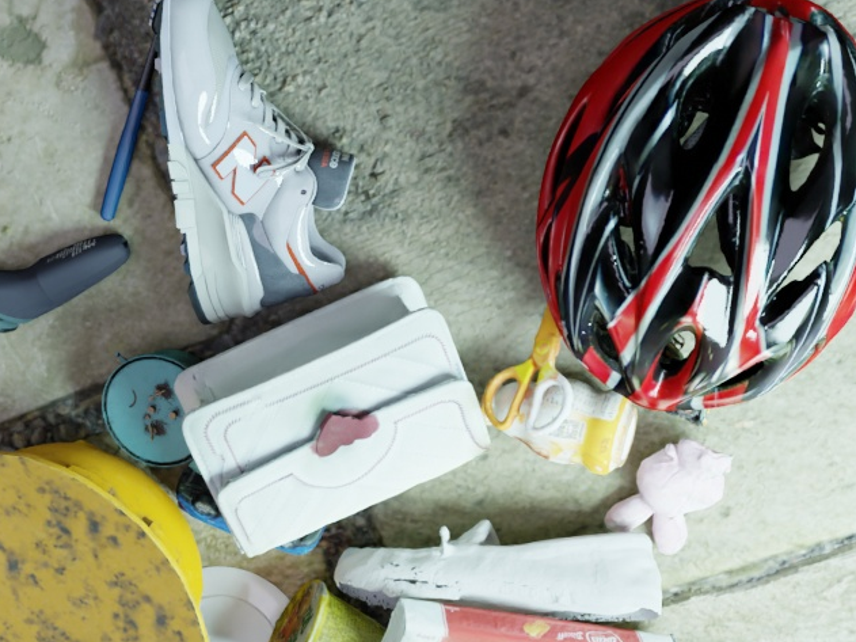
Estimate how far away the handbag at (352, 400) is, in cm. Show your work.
Edge pixels: (195, 468), (457, 350)
True span parallel to the image plane ≈ 20.5 cm
Span in the image = √((457 − 195)² + (468 − 350)²) = 287 px
Focal length ≈ 1240 px
Depth = focal length × true span ÷ span in the image = 1240 × 20.5 ÷ 287 = 88.6 cm
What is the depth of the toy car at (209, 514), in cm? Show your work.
Edge pixels: (177, 484), (315, 547)
True span parallel to the image plane ≈ 11.9 cm
Span in the image = √((315 − 177)² + (547 − 484)²) = 152 px
Depth = focal length × true span ÷ span in the image = 1240 × 11.9 ÷ 152 = 97.1 cm
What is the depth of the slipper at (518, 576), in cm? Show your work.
Edge pixels: (337, 561), (662, 584)
True span parallel to the image plane ≈ 24.7 cm
Span in the image = √((662 − 337)² + (584 − 561)²) = 326 px
Depth = focal length × true span ÷ span in the image = 1240 × 24.7 ÷ 326 = 94.0 cm
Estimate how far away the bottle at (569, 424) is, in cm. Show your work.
Edge pixels: (484, 395), (632, 444)
True span parallel to the image plane ≈ 11.3 cm
Span in the image = √((632 − 484)² + (444 − 395)²) = 156 px
Depth = focal length × true span ÷ span in the image = 1240 × 11.3 ÷ 156 = 89.8 cm
